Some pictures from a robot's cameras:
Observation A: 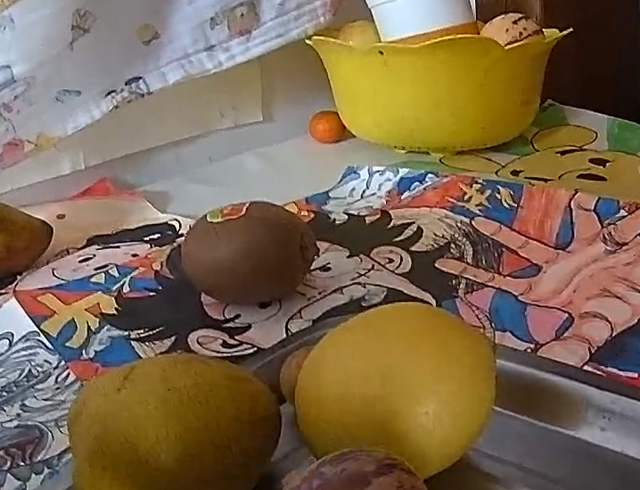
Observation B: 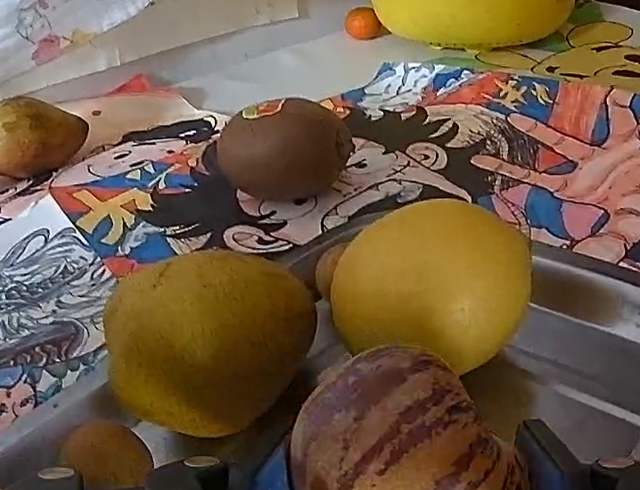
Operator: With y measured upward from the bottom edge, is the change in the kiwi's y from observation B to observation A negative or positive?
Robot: Negative
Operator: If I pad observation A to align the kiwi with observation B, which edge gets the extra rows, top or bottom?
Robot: Bottom
